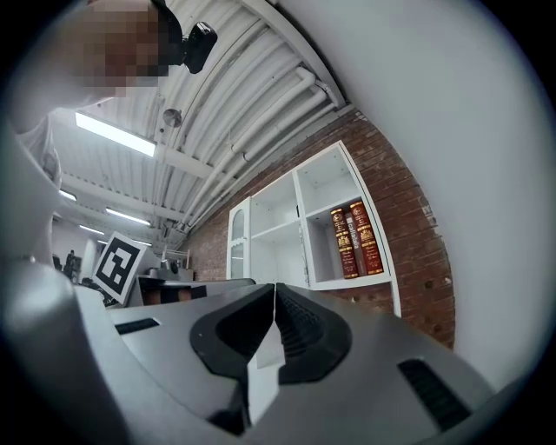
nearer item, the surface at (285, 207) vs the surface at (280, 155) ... the surface at (285, 207)
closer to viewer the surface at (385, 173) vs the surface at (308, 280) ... the surface at (308, 280)
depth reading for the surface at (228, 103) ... 107.0 centimetres
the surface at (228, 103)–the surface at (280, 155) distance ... 80.8 centimetres
